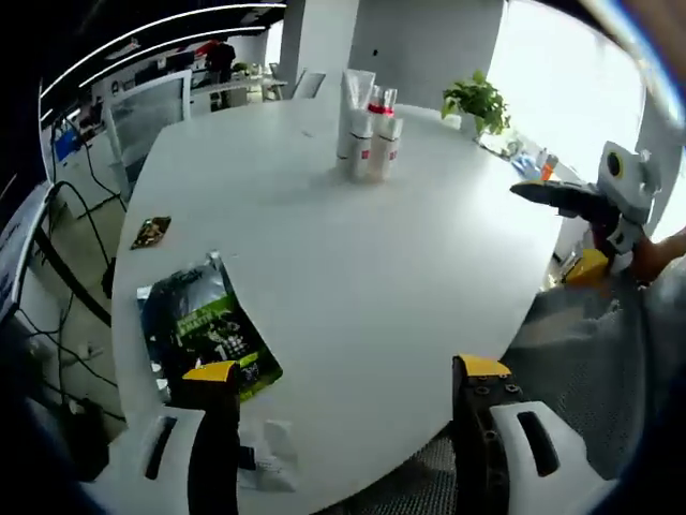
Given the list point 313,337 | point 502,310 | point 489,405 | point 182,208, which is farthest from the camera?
point 182,208

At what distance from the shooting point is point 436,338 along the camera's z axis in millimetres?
201

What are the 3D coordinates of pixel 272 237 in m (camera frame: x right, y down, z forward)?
(-0.089, -0.023, 0.261)

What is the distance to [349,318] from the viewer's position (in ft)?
0.677

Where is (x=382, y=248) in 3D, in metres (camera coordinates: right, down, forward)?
(0.042, -0.011, 0.273)

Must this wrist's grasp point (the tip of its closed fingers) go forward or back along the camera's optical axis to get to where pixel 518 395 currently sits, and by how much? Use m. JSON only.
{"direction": "back", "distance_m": 0.070}

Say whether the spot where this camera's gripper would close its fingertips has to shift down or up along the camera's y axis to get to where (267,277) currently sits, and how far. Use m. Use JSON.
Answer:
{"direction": "up", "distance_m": 0.030}

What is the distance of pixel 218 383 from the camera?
0.075 metres

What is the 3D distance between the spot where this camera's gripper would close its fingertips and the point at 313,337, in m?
0.073

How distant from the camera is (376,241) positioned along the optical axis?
27.9 centimetres

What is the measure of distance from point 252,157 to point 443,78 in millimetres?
2771

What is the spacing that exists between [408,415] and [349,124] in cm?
37.3

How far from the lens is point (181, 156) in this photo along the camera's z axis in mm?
399

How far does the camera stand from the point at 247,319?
185 mm

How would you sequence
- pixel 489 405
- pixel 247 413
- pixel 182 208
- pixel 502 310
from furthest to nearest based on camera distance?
pixel 182 208 → pixel 502 310 → pixel 247 413 → pixel 489 405

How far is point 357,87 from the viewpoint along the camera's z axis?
27.2cm

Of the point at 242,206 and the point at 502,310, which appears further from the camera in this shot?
the point at 242,206

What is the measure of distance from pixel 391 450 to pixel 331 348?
10.5cm

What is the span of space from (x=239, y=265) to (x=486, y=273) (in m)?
0.311

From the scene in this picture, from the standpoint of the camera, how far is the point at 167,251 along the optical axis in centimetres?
22.1

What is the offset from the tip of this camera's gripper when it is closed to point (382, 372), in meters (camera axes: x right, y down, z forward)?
(0.032, 0.048, 0.050)

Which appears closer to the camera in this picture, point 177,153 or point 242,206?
point 242,206

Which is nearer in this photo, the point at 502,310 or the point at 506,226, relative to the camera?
the point at 502,310

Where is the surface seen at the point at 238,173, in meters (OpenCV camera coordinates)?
(-0.195, -0.150, 0.353)

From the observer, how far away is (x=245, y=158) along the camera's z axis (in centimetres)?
39.6

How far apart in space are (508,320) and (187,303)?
1.194ft

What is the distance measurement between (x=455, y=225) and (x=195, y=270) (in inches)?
14.40
